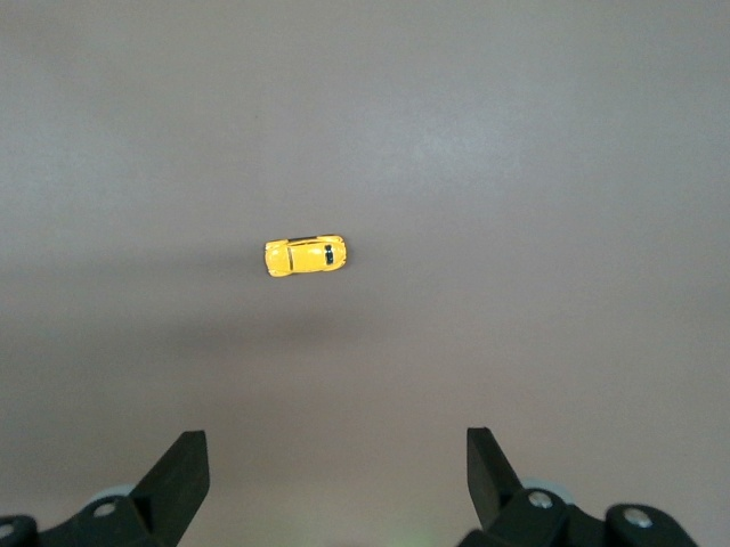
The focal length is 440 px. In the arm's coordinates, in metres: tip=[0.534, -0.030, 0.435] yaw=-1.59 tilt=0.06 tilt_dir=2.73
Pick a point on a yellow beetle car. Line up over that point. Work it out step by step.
Yellow beetle car: pixel (317, 253)
Spot straight below the gripper: (364, 263)
Offset right in the image ~ -0.057 m
Offset up in the image ~ 0.019 m
Image right, in the arm's axes = (cos(yaw), sin(yaw)) = (cos(-1.59), sin(-1.59)) = (-0.019, -1.000)
Image up, in the arm's axes = (-sin(yaw), cos(yaw)) = (1.000, -0.019)
Move = offset right * image right + offset up * image up = -0.057 * (-0.019, -1.000) + 0.019 * (1.000, -0.019) = (0.020, 0.057) m
Goal = tip + move = (0.534, -0.030) + (0.020, 0.057) = (0.554, 0.027) m
Distance to move = sqrt(0.020**2 + 0.057**2) = 0.060 m
Lined up before moving (within 0.02 m)? 0.060 >= 0.02, so no
